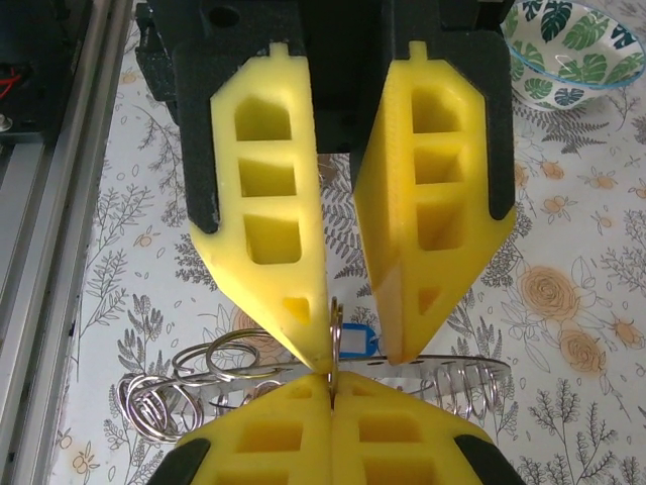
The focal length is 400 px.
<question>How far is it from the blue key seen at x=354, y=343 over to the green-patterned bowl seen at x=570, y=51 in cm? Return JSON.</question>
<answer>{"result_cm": 35.4}</answer>
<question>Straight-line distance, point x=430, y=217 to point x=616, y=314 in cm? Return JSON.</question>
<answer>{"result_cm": 25.8}</answer>
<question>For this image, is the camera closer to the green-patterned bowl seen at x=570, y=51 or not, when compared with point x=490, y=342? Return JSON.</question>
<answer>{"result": false}</answer>
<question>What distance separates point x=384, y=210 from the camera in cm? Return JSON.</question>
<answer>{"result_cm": 8.8}</answer>
